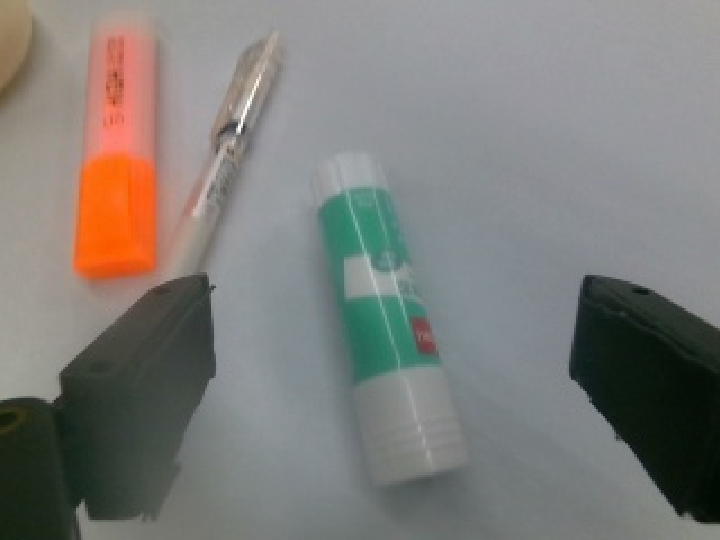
Is the breadth of the green-and-white glue stick smaller than 0.04m? Reply YES or NO. -> YES
Can you see whether the orange highlighter or the green-and-white glue stick is farther from the camera? -> the orange highlighter
Distance, the green-and-white glue stick at x=388, y=316 to the orange highlighter at x=115, y=169 in meters? -> about 0.105m
The green-and-white glue stick, length end to end in meters? -> about 0.094m
